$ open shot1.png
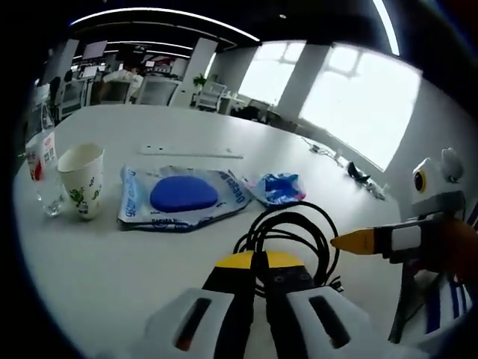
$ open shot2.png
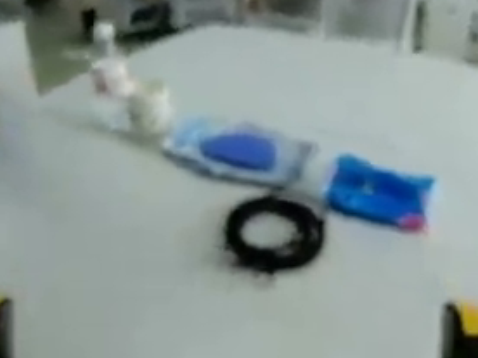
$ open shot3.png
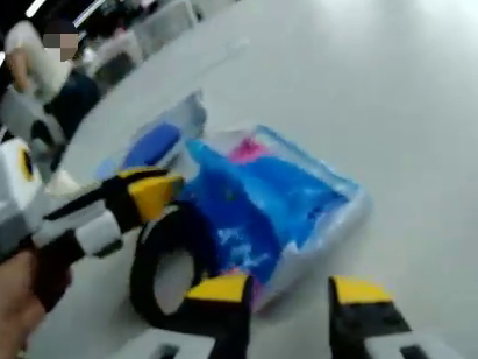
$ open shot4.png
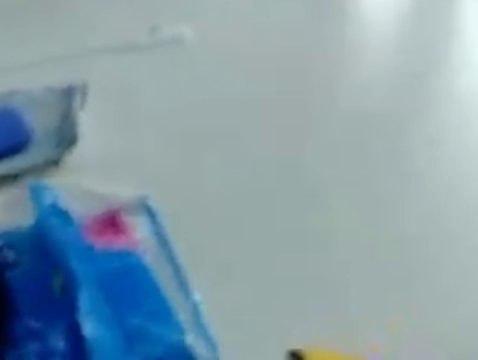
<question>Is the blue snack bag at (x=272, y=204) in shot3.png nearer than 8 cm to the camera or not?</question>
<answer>No.</answer>
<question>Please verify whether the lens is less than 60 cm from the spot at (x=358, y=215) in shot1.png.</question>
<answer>Yes.</answer>
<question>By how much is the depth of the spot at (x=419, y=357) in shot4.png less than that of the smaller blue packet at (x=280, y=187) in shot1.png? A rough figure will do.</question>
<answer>17 cm.</answer>
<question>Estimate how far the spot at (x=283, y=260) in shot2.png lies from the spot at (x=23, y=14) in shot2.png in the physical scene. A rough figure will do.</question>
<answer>556 cm.</answer>
